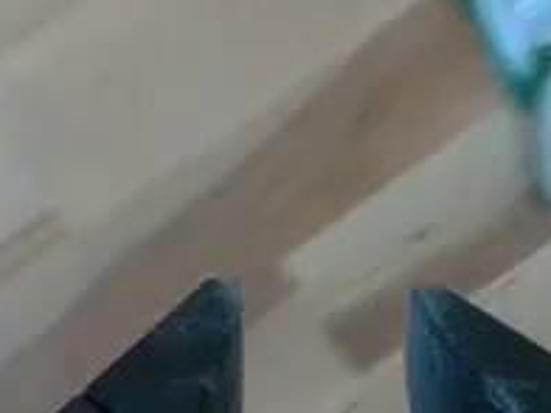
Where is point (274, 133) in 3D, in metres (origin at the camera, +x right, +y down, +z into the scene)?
(-0.001, -0.024, 0.293)

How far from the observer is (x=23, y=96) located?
0.29 m

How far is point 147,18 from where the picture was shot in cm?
29.6

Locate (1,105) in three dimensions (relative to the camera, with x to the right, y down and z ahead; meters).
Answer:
(-0.089, -0.033, 0.292)

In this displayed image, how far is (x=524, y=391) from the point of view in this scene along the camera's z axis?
8.0 centimetres

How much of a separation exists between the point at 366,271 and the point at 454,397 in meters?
0.20

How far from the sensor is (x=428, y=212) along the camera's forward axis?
0.29 metres

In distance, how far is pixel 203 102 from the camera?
0.29 meters

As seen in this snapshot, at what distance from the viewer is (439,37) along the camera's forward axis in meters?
0.30

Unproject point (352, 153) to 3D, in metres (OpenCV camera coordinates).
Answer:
(0.024, -0.017, 0.293)

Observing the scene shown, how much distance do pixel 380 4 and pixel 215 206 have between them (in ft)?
0.28

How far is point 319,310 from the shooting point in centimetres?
28.8

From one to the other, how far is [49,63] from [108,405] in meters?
0.24

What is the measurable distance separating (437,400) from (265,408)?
0.19m

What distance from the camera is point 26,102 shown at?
29.3 centimetres

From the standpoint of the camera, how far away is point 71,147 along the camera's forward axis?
0.29 metres

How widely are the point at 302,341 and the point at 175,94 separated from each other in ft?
0.29

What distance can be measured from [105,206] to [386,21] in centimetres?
10.9
